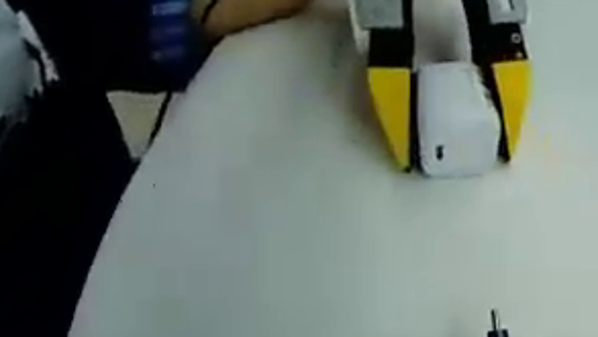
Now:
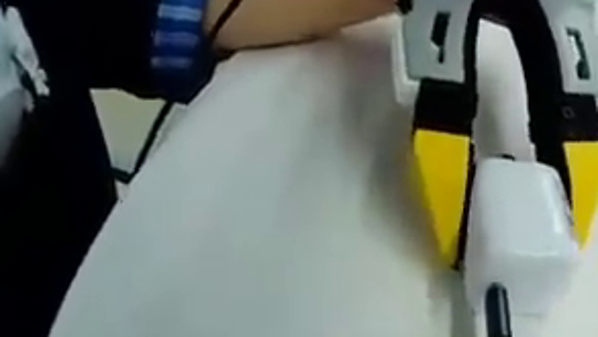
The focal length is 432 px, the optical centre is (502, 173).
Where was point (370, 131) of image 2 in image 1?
[344, 90]
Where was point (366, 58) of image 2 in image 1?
[341, 27]
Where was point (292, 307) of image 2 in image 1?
[280, 237]
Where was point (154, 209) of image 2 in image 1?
[165, 176]
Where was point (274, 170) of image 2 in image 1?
[264, 131]
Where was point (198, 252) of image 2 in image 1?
[204, 204]
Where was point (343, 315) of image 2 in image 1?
[321, 239]
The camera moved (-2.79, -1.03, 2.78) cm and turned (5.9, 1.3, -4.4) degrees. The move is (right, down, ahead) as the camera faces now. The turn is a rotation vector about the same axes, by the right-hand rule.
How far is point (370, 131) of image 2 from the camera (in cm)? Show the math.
Match in image 1: (344, 90)
Lens distortion: too large to triangulate
Depth ≈ 21.8 cm
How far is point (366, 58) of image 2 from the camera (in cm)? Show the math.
Match in image 1: (341, 27)
Lens distortion: too large to triangulate
Depth ≈ 27.9 cm
